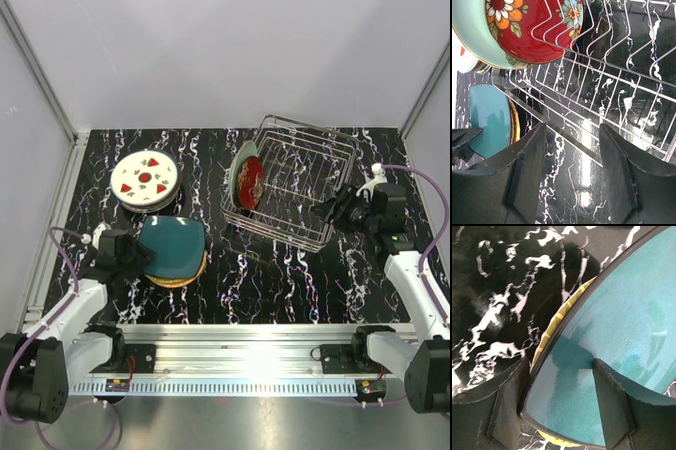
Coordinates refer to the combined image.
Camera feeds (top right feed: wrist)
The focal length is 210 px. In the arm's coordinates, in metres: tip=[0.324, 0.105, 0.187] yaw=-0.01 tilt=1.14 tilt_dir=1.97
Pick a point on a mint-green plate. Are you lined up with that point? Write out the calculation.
Mint-green plate: pixel (462, 14)
Going straight down, the gripper lands at: (656, 125)
Error right in the image ≈ -0.189 m
Error up in the image ≈ 0.152 m
Image right, in the arm's axes = (cos(yaw), sin(yaw)) = (cos(-0.01), sin(-0.01)) = (1.000, -0.010)
Image up, in the arm's axes = (-sin(yaw), cos(yaw)) = (0.010, 1.000)
Move = error right × image right + error up × image up = -0.189 × (1.000, -0.010) + 0.152 × (0.010, 1.000) = (-0.187, 0.154) m
Target = tip + move = (0.324, 0.105) + (-0.187, 0.154) = (0.137, 0.259) m
Distance to move = √((-0.187)² + 0.154²) = 0.242 m
Lined up (within 0.02 m)? 0.242 ≥ 0.02, so no
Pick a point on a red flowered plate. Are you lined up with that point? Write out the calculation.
Red flowered plate: pixel (530, 20)
Going straight down, the gripper lands at: (656, 125)
Error right in the image ≈ -0.157 m
Error up in the image ≈ 0.169 m
Image right, in the arm's axes = (cos(yaw), sin(yaw)) = (cos(-0.01), sin(-0.01)) = (1.000, -0.010)
Image up, in the arm's axes = (-sin(yaw), cos(yaw)) = (0.010, 1.000)
Move = error right × image right + error up × image up = -0.157 × (1.000, -0.010) + 0.169 × (0.010, 1.000) = (-0.155, 0.171) m
Target = tip + move = (0.324, 0.105) + (-0.155, 0.171) = (0.169, 0.276) m
Distance to move = √((-0.155)² + 0.171²) = 0.231 m
Lined up (within 0.02 m)? 0.231 ≥ 0.02, so no
